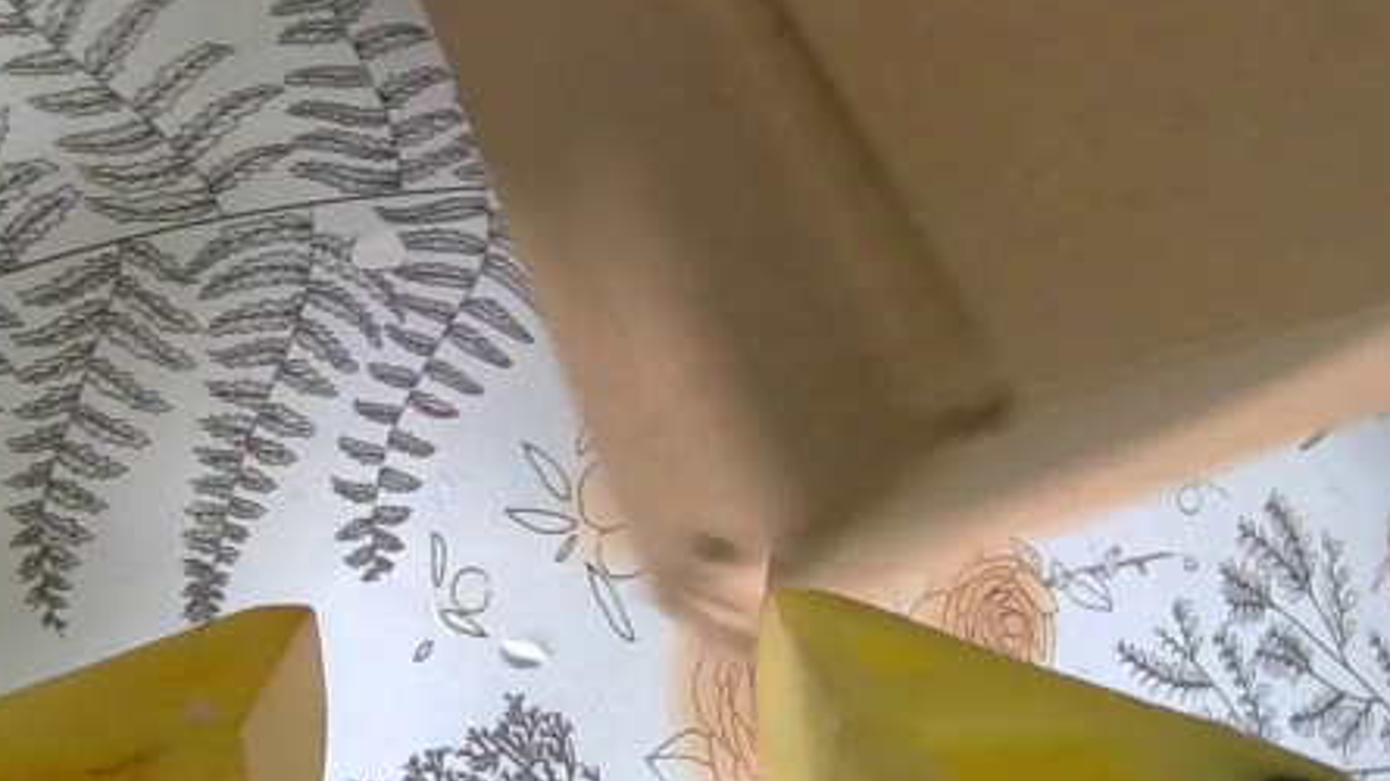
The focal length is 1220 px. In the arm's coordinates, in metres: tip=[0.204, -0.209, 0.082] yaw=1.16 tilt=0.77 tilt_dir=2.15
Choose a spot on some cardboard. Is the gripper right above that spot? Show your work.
Cardboard: pixel (916, 132)
Spot straight below the gripper: (290, 571)
Offset right in the picture ≈ 0.017 m
Offset up in the picture ≈ 0.038 m
Picture right, in the arm's axes = (cos(yaw), sin(yaw)) = (cos(1.16), sin(1.16)) = (0.399, 0.917)
Picture up, in the arm's axes = (-sin(yaw), cos(yaw)) = (-0.917, 0.399)
Move = offset right * picture right + offset up * picture up = 0.017 * (0.399, 0.917) + 0.038 * (-0.917, 0.399) = (-0.028, 0.031) m
Target = tip + move = (0.204, -0.209) + (-0.028, 0.031) = (0.176, -0.178) m
Length of the move = sqrt((-0.028)^2 + 0.031^2) = 0.042 m
Lined up (within 0.02 m)? 0.042 >= 0.02, so no
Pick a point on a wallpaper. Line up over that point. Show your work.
Wallpaper: pixel (20, 292)
Spot straight below the gripper: (290, 571)
Offset right in the picture ≈ -0.033 m
Offset up in the picture ≈ 0.034 m
Picture right, in the arm's axes = (cos(yaw), sin(yaw)) = (cos(1.16), sin(1.16)) = (0.399, 0.917)
Picture up, in the arm's axes = (-sin(yaw), cos(yaw)) = (-0.917, 0.399)
Move = offset right * picture right + offset up * picture up = -0.033 * (0.399, 0.917) + 0.034 * (-0.917, 0.399) = (-0.044, -0.017) m
Target = tip + move = (0.204, -0.209) + (-0.044, -0.017) = (0.160, -0.226) m
Length of the move = sqrt((-0.044)^2 + (-0.017)^2) = 0.047 m
Lined up to begin with (within 0.02 m)? 0.047 >= 0.02, so no
